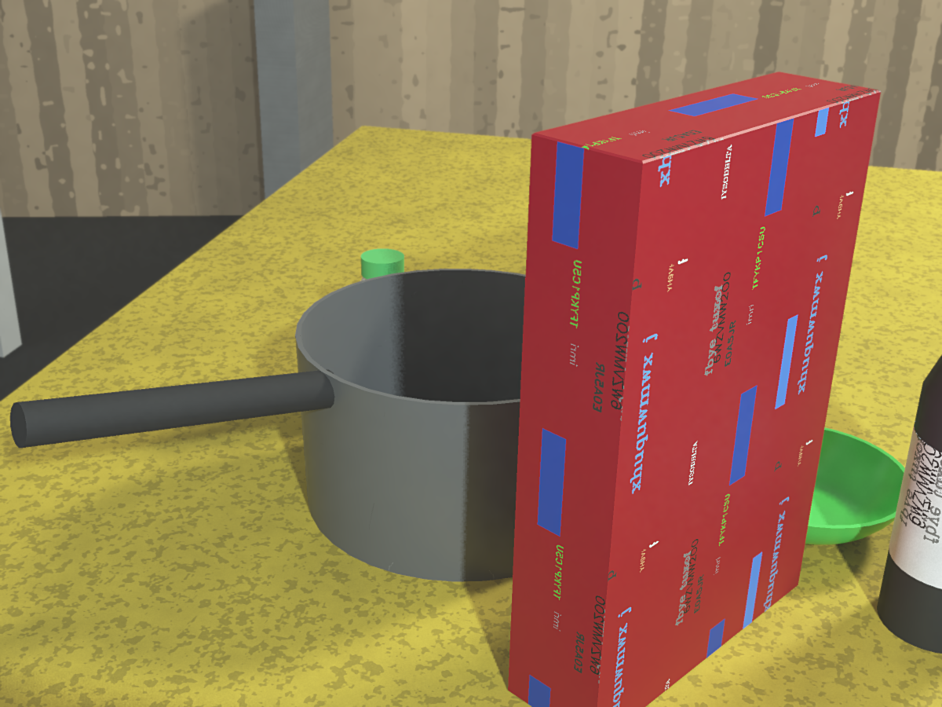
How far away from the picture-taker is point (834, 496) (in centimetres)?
75.3

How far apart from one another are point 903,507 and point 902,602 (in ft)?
0.173

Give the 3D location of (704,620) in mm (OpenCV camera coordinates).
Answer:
(118, 136, 595)

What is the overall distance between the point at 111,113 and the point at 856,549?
10.619 feet

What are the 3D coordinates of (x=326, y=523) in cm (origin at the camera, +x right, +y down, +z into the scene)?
(-8.6, 10.1, 70.1)

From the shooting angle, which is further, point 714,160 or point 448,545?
point 448,545

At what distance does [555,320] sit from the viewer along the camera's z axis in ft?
1.599

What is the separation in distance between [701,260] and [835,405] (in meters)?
0.438

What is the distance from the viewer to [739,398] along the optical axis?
0.546m

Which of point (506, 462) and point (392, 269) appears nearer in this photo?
point (506, 462)

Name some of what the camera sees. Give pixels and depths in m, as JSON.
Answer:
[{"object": "box", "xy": [676, 375], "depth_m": 0.498}]

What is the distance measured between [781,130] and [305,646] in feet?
1.150

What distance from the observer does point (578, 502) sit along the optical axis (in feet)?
1.671

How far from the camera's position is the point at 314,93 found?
3353 millimetres

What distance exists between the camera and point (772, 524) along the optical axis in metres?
0.619

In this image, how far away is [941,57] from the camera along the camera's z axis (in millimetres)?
3683

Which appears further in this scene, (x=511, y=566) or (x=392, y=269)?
(x=392, y=269)

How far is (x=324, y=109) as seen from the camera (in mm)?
3450
